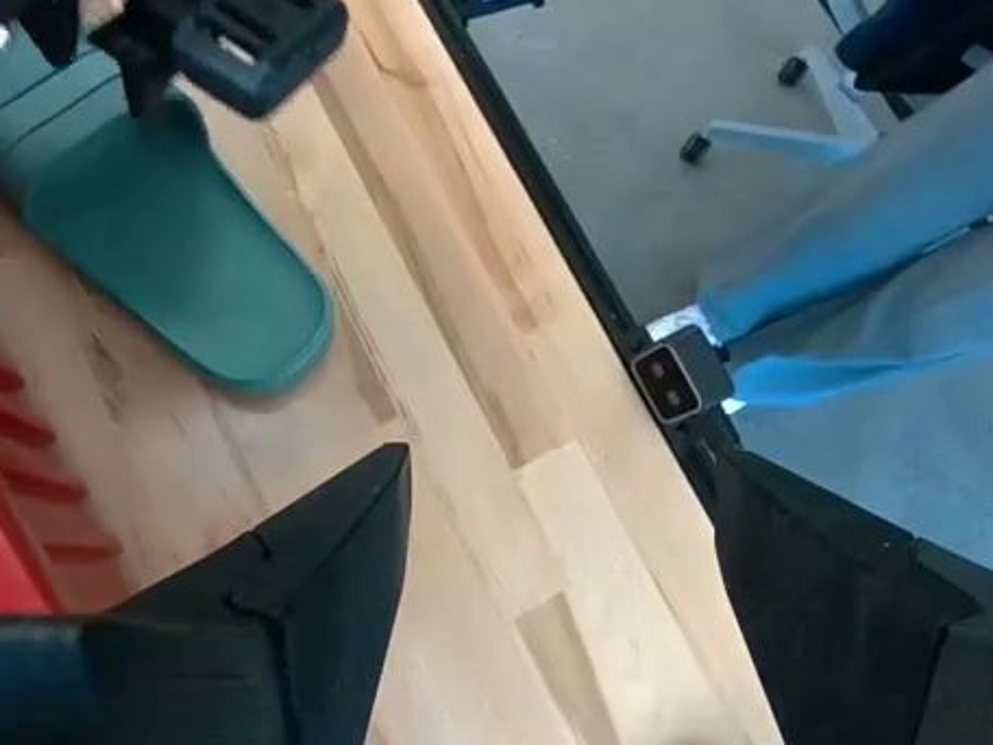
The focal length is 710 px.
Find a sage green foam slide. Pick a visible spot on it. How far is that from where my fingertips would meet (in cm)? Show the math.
Where the fingertips would meet: at (575, 482), depth ≈ 11.0 cm
Sage green foam slide: at (116, 186), depth ≈ 35.8 cm
Ahead = object depth - fingertip depth = 35.8 - 11.0 = 24.8 cm
Right of the fingertips ≈ -21.2 cm
Down from the fingertips ≈ -10.7 cm
Distance = sqrt(ahead^2 + right^2 + down^2) = sqrt(24.8^2 + (-21.2)^2 + (-10.7)^2) = 34.3 cm
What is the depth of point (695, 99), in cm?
156.8
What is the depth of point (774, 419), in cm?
137.8
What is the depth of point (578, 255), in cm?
44.8
